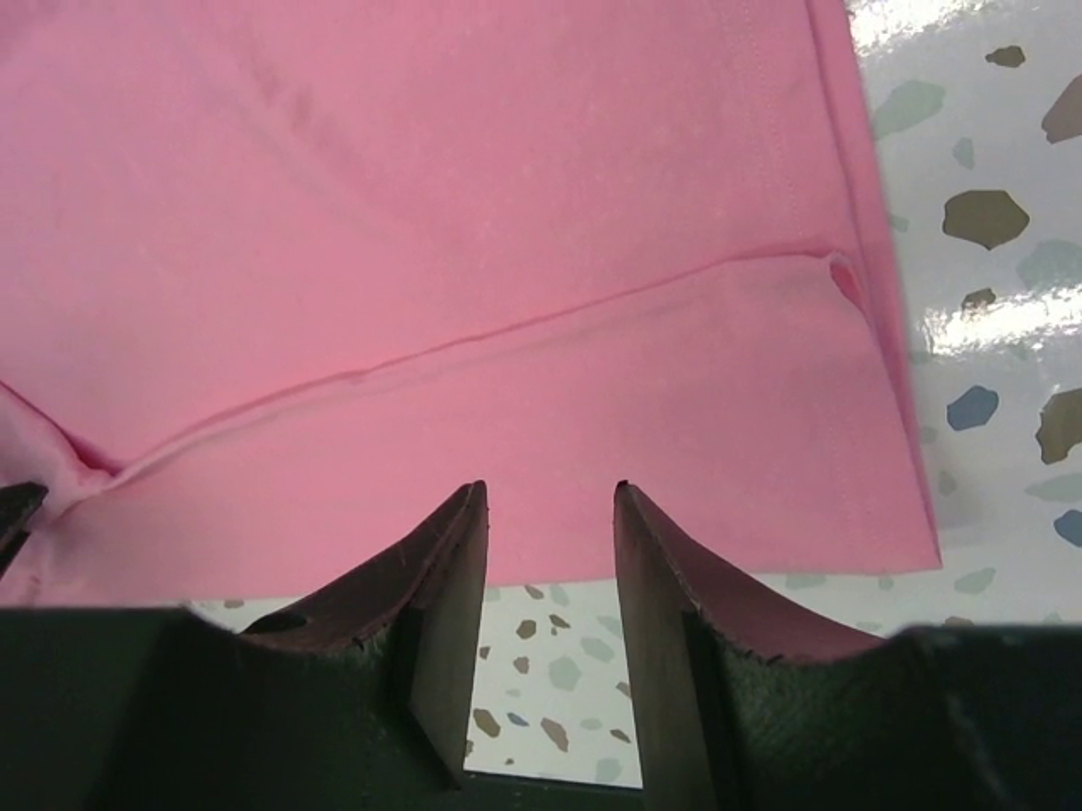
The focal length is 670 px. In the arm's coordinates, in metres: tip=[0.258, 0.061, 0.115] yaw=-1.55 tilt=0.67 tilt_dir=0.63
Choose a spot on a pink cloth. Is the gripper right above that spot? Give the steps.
Pink cloth: pixel (347, 261)
Where the gripper would land: (670, 375)
Offset right in the picture ≈ -0.139 m
Offset up in the picture ≈ 0.035 m
Picture right, in the arm's axes = (cos(yaw), sin(yaw)) = (cos(-1.55), sin(-1.55)) = (0.021, -1.000)
Picture up, in the arm's axes = (-sin(yaw), cos(yaw)) = (1.000, 0.021)
Move = offset right × picture right + offset up × picture up = -0.139 × (0.021, -1.000) + 0.035 × (1.000, 0.021) = (0.032, 0.140) m
Target = tip + move = (0.258, 0.061) + (0.032, 0.140) = (0.290, 0.201) m
Distance to move = √(0.032² + 0.140²) = 0.144 m
Lined up (within 0.02 m)? 0.144 ≥ 0.02, so no
